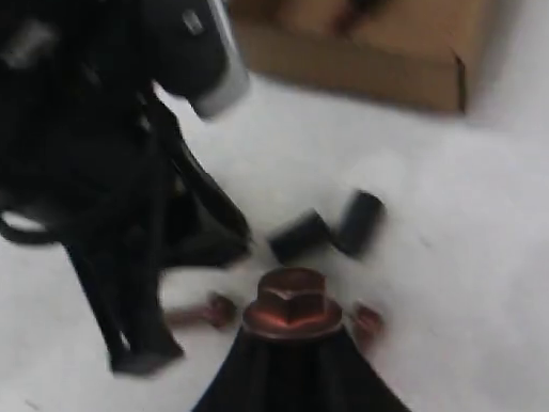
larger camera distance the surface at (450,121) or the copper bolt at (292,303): The surface at (450,121).
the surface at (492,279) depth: 23.0 cm.
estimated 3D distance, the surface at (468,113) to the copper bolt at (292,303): 17.7 cm.
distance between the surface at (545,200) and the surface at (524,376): 7.7 cm.
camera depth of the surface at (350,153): 24.6 cm.
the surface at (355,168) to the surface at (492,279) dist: 7.8 cm.
